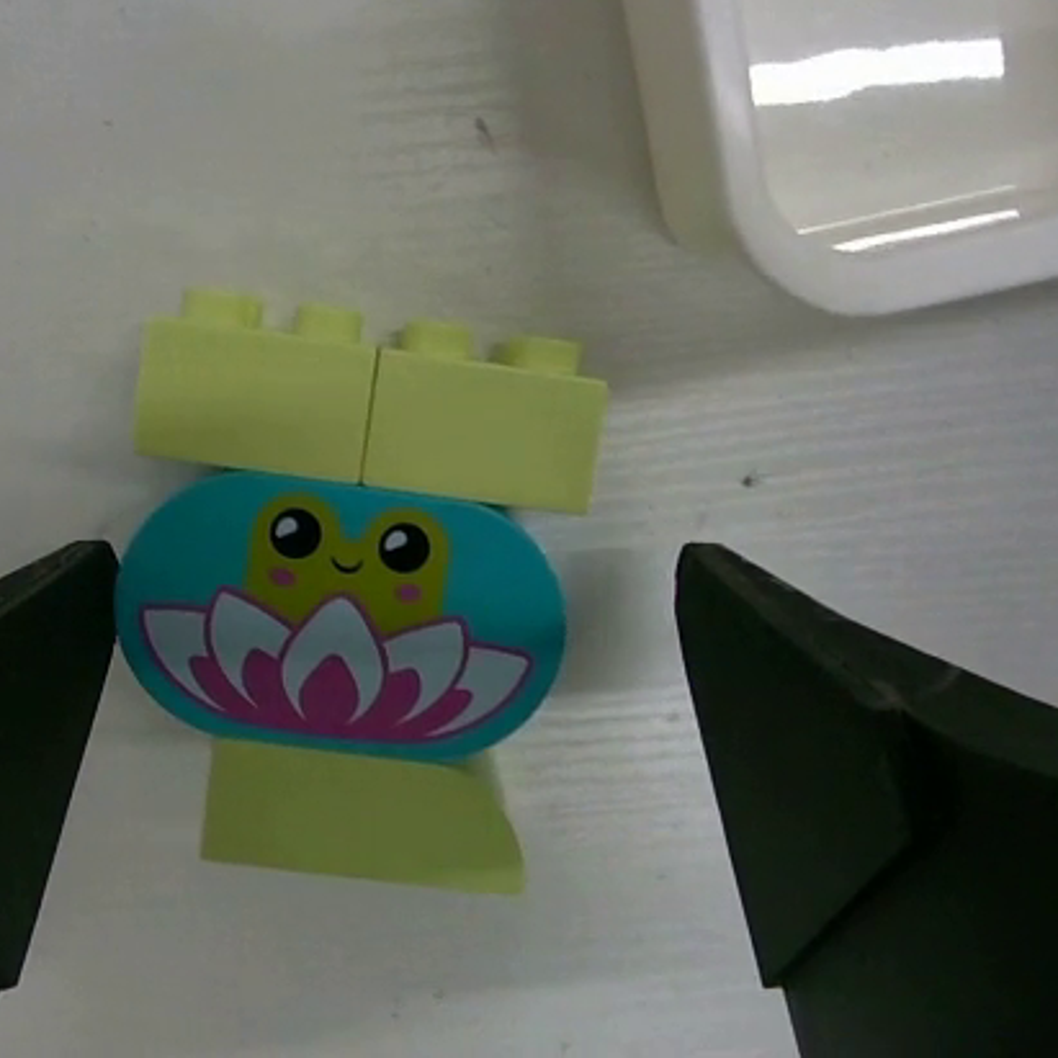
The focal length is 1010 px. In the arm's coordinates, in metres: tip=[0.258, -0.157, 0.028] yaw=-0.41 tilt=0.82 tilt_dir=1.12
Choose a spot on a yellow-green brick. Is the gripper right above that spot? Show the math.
Yellow-green brick: at (240, 395)
Where the gripper would land: (408, 564)
Offset right in the image ≈ -0.022 m
Offset up in the image ≈ 0.025 m
Image right, in the arm's axes = (cos(yaw), sin(yaw)) = (cos(-0.41), sin(-0.41)) = (0.917, -0.399)
Image up, in the arm's axes = (-sin(yaw), cos(yaw)) = (0.399, 0.917)
Move = offset right × image right + offset up × image up = -0.022 × (0.917, -0.399) + 0.025 × (0.399, 0.917) = (-0.010, 0.032) m
New position = tip + move = (0.258, -0.157) + (-0.010, 0.032) = (0.248, -0.125) m
Distance to move = √((-0.010)² + 0.032²) = 0.034 m
Lined up (within 0.02 m)? 0.034 ≥ 0.02, so no
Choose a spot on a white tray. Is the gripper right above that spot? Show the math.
White tray: at (948, 55)
Where the gripper would land: (408, 564)
Offset right in the image ≈ 0.088 m
Offset up in the image ≈ 0.079 m
Image right, in the arm's axes = (cos(yaw), sin(yaw)) = (cos(-0.41), sin(-0.41)) = (0.917, -0.399)
Image up, in the arm's axes = (-sin(yaw), cos(yaw)) = (0.399, 0.917)
Move = offset right × image right + offset up × image up = 0.088 × (0.917, -0.399) + 0.079 × (0.399, 0.917) = (0.112, 0.037) m
New position = tip + move = (0.258, -0.157) + (0.112, 0.037) = (0.370, -0.120) m
Distance to move = √(0.112² + 0.037²) = 0.118 m
Lined up (within 0.02 m)? 0.118 ≥ 0.02, so no
